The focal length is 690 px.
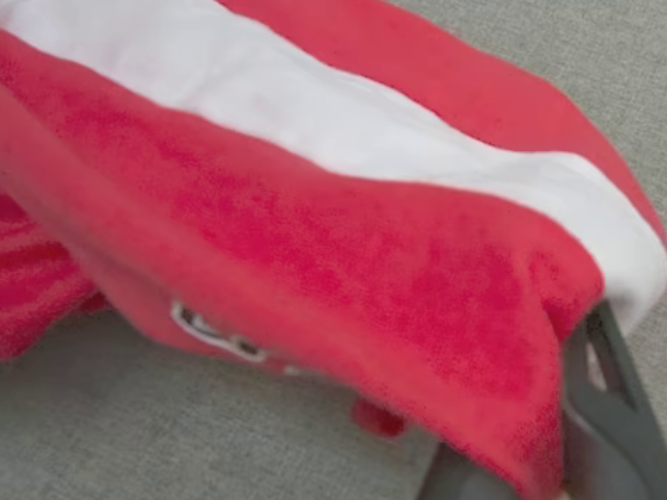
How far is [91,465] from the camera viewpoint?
0.621ft

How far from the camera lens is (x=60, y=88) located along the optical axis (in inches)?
5.68

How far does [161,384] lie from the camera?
0.195 m

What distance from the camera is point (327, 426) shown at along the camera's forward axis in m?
0.181

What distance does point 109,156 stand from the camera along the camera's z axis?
0.134 metres

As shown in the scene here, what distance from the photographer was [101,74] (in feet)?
0.487

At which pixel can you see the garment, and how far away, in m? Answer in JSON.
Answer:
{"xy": [230, 170], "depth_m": 0.127}

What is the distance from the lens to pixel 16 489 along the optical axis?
191 mm
